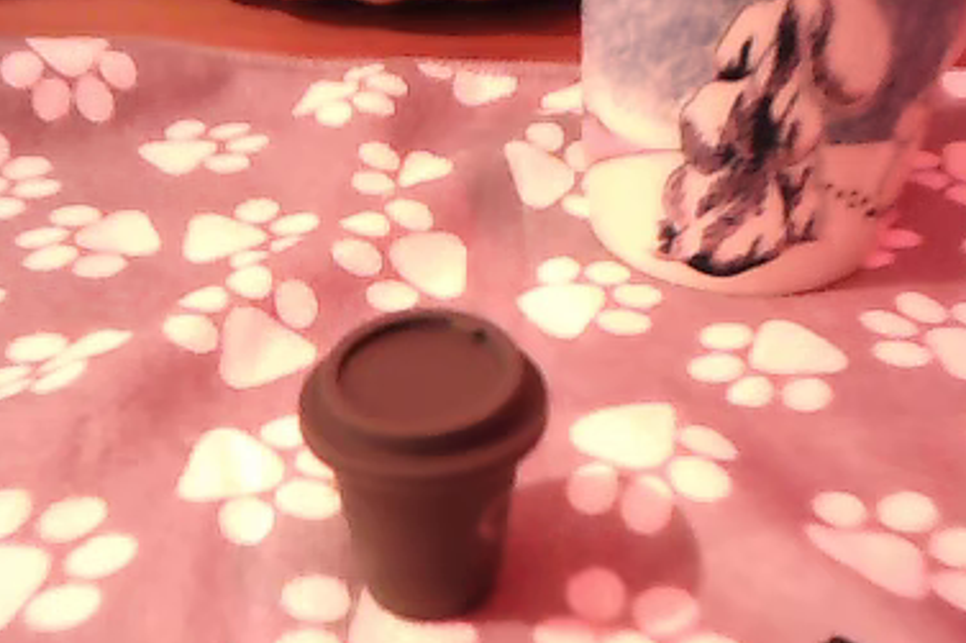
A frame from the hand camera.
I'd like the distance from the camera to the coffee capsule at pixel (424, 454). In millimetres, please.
about 156 mm
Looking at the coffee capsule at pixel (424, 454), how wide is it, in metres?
about 0.031 m
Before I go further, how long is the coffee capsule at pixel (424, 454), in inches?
about 1.8 in
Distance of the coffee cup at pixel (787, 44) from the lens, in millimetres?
about 219 mm
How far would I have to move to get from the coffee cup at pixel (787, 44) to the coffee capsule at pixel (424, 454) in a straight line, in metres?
about 0.118 m
